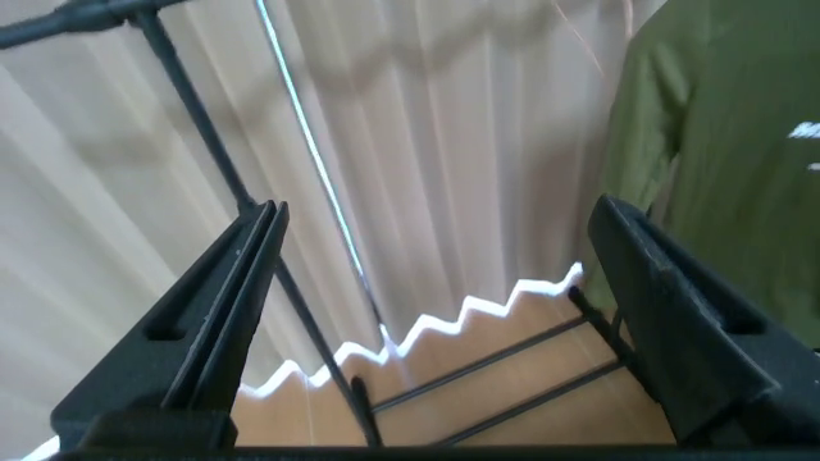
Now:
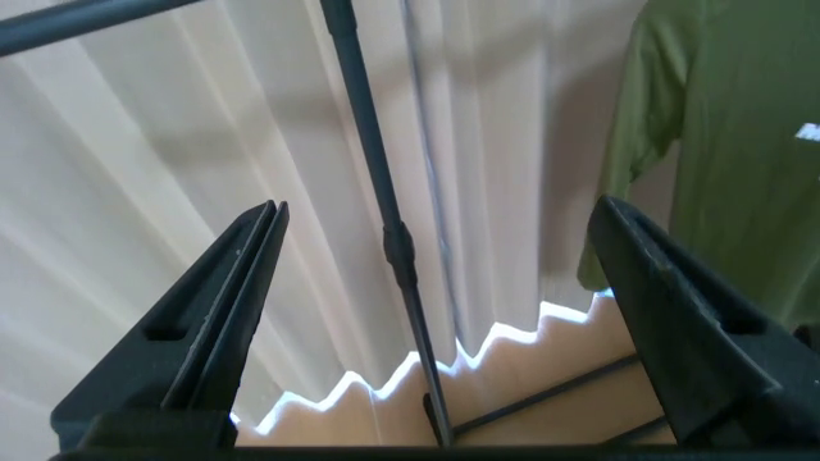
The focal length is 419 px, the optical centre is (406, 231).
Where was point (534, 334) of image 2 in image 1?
[454, 322]
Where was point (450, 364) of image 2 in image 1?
[378, 350]
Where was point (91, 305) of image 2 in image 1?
[33, 287]
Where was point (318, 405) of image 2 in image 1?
[257, 391]
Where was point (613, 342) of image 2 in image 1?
[523, 326]
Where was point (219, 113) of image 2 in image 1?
[128, 122]
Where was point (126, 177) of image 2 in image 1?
[55, 174]
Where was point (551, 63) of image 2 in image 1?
[401, 79]
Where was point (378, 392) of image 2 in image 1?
[312, 378]
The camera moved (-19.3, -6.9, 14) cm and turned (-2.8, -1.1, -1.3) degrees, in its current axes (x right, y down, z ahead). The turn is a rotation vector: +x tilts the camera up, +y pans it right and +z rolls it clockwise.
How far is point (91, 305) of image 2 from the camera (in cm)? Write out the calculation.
Same point in image 1: (33, 287)
Lens distortion: small
Without the rotation = (33, 287) rotated by (2.8, 1.1, 1.3) degrees = (48, 257)
Shift in y = 257 - 305 = -48 px
Pixels from centre = 257 - 231 = 26 px
Depth = (focal length * move down - pixels from centre * move ahead) / shift = (419 * (-6.9) - 26 * 14) / (-48) = (-2891.1 - 364) / (-48) = -3255.1 / (-48) = 67.8 cm
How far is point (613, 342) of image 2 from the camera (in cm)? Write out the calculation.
Same point in image 1: (523, 326)
Lens distortion: small
Without the rotation = (523, 326) rotated by (2.8, 1.1, 1.3) degrees = (529, 308)
Shift in x = 529 - 613 = -84 px
Pixels from centre = 529 - 406 = 123 px
Depth = (focal length * move right - pixels from centre * move ahead) / shift = (419 * (-19.3) - 123 * 14) / (-84) = (-8086.7 - 1722) / (-84) = -9808.7 / (-84) = 116.8 cm
